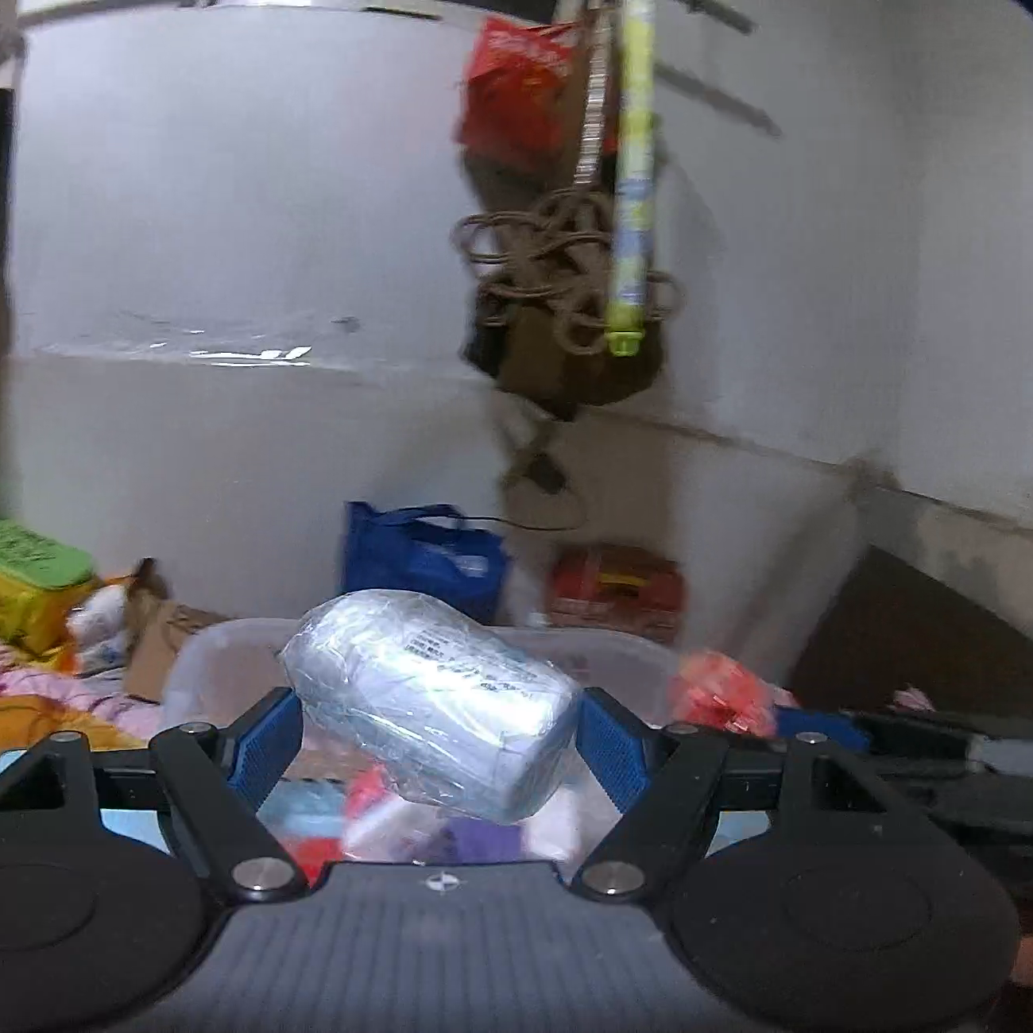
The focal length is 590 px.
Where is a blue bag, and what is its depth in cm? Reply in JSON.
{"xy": [457, 564], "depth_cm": 86.7}
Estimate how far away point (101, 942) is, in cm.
4.2
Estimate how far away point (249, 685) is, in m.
0.29
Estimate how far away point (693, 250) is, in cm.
84.6
